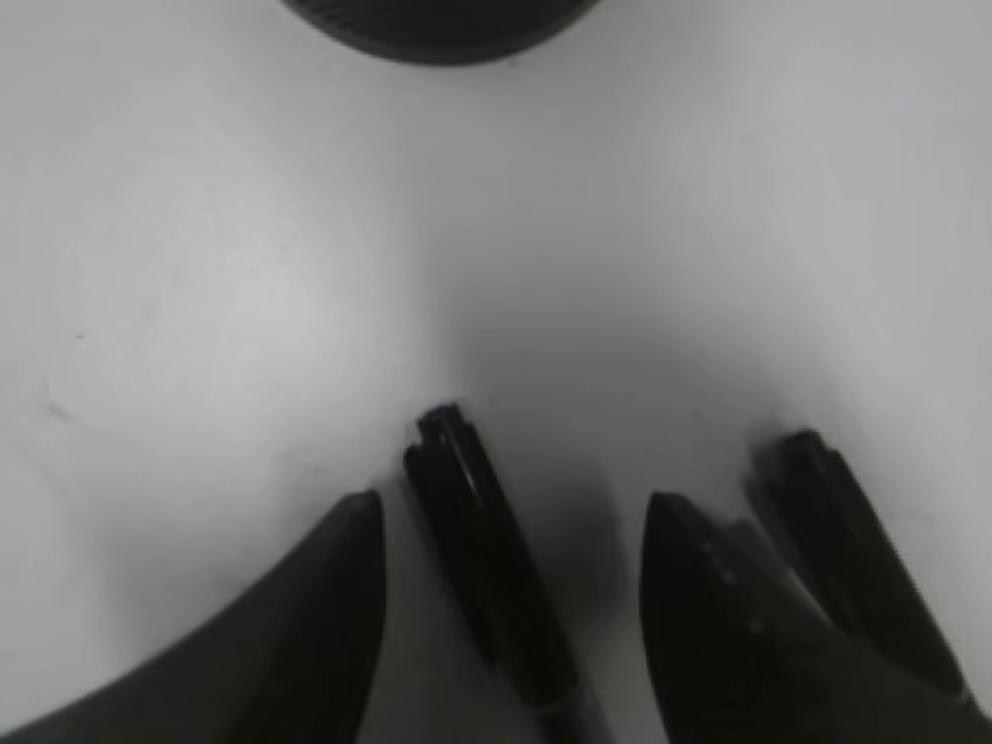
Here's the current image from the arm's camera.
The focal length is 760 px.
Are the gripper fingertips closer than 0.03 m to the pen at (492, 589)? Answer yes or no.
yes

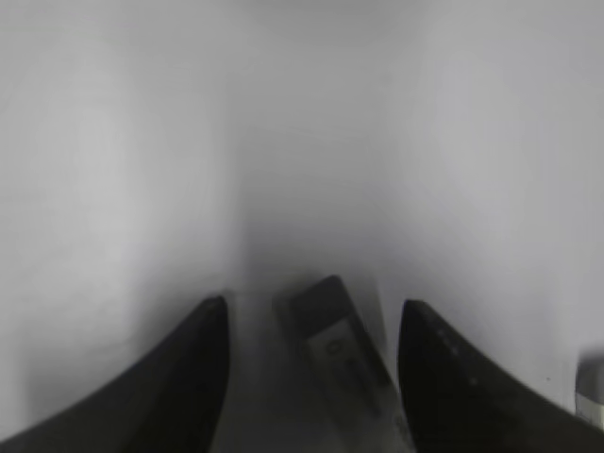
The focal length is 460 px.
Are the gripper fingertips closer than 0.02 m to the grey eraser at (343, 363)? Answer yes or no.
yes

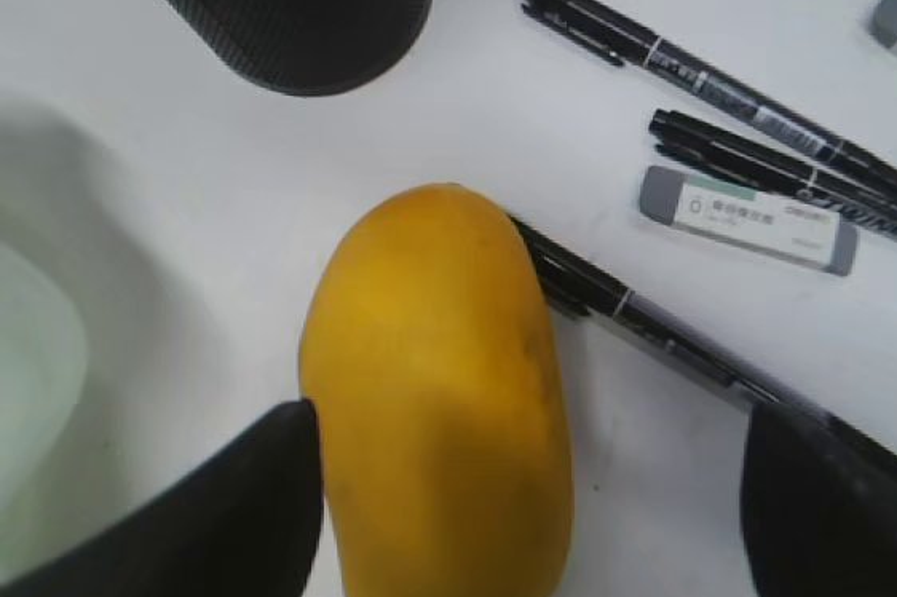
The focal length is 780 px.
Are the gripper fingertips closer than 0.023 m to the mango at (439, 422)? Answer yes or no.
no

